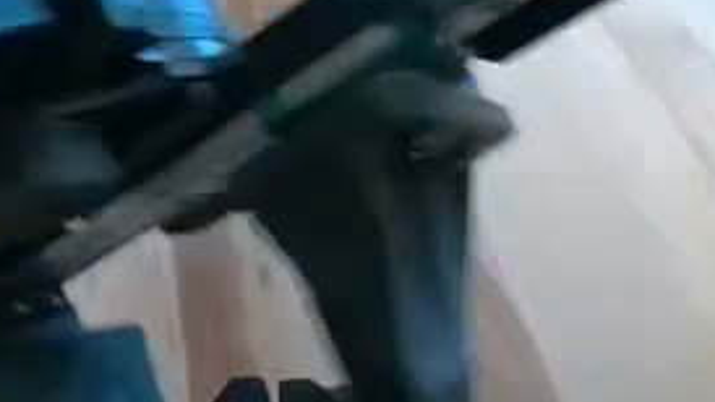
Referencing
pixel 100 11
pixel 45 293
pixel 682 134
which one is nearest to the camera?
pixel 100 11

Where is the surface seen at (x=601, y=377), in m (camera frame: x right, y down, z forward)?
(0.058, 0.043, 0.217)

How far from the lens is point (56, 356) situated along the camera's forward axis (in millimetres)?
164

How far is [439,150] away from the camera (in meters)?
0.147

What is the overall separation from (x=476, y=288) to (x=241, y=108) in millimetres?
118

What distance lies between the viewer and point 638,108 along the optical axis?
11.02 inches

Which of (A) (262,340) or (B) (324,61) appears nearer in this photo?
(B) (324,61)

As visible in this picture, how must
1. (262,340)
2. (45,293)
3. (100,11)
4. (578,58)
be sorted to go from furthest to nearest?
1. (578,58)
2. (262,340)
3. (45,293)
4. (100,11)

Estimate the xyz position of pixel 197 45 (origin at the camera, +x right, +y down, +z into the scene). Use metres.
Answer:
(-0.026, -0.025, 0.138)

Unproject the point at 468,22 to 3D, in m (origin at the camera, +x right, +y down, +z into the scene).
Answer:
(0.015, -0.025, 0.125)

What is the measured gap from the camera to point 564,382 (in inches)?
8.50

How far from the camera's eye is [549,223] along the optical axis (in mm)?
250

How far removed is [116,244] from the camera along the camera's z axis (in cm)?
15.7

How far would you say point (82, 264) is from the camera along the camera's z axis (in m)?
0.163

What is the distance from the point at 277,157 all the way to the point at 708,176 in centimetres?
16.7

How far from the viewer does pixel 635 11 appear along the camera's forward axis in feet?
1.023

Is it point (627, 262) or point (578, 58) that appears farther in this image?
point (578, 58)

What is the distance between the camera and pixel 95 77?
130 millimetres

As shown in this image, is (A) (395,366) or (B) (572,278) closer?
(A) (395,366)

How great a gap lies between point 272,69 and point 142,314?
0.392 feet

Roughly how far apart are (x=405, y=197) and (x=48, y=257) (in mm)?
70

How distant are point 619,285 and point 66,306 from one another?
143 millimetres

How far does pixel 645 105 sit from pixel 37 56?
0.674ft
